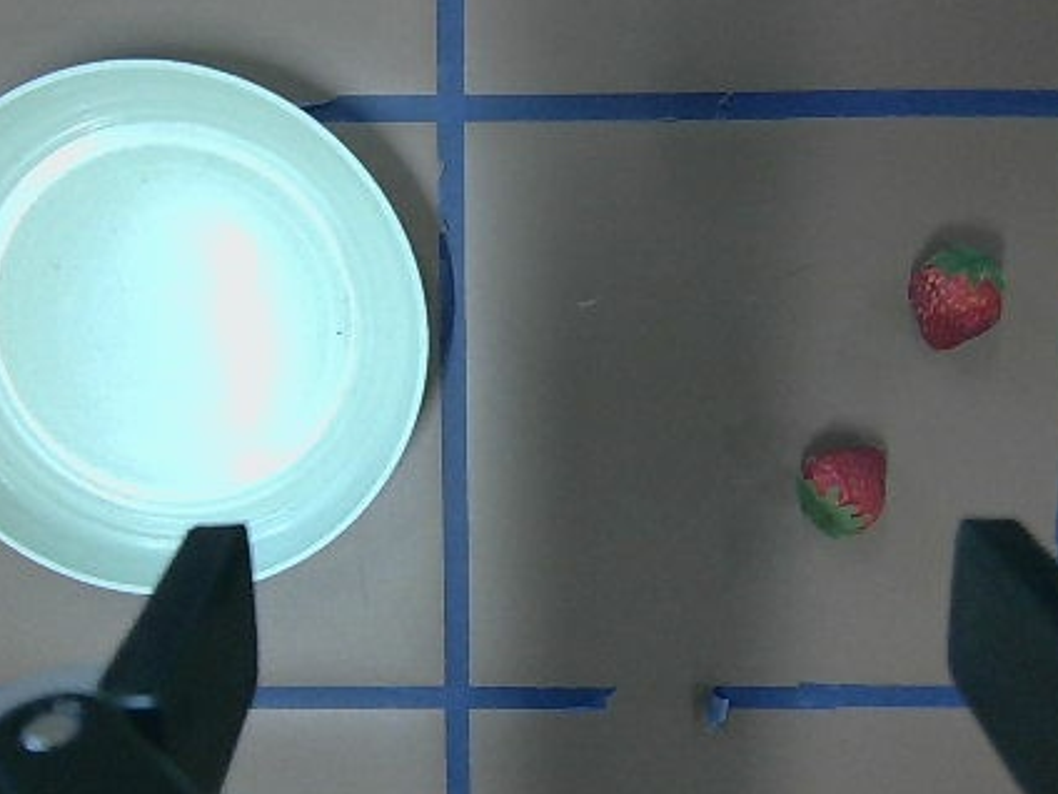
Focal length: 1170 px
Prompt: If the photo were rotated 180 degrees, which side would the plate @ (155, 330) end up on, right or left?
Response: Right.

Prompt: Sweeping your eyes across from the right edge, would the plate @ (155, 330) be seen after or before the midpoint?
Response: After.

